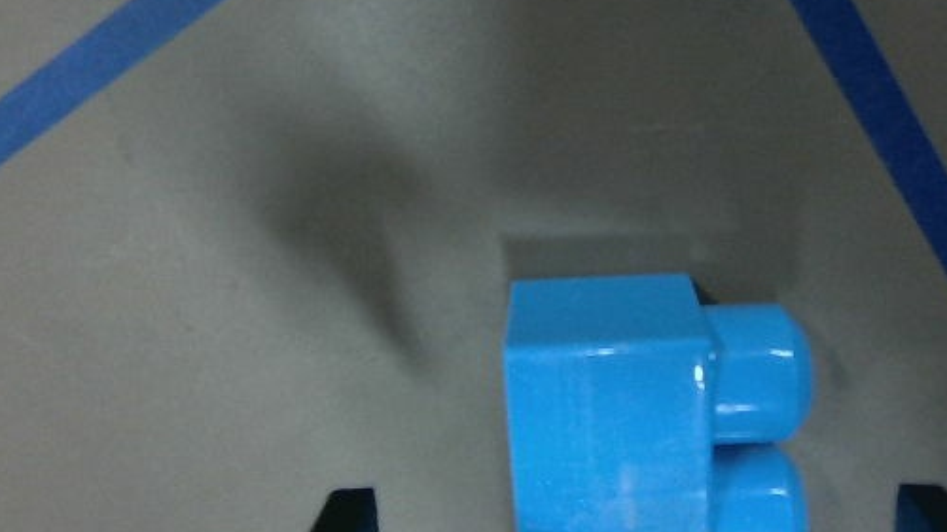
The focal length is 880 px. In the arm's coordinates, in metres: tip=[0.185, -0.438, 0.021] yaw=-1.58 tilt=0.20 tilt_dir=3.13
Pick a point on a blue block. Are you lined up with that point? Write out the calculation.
Blue block: pixel (658, 504)
Going straight down, the gripper lands at: (641, 501)
Offset right in the image ≈ 0.002 m
Offset up in the image ≈ 0.010 m
Image right, in the arm's axes = (cos(yaw), sin(yaw)) = (cos(-1.58), sin(-1.58)) = (-0.009, -1.000)
Image up, in the arm's axes = (-sin(yaw), cos(yaw)) = (1.000, -0.009)
Move = offset right · image right + offset up · image up = 0.002 · (-0.009, -1.000) + 0.010 · (1.000, -0.009) = (0.010, -0.002) m
Goal = tip + move = (0.185, -0.438) + (0.010, -0.002) = (0.195, -0.440) m
Length of the move = √(0.010² + (-0.002)²) = 0.010 m
Lined up (within 0.02 m)? 0.010 < 0.02, so yes
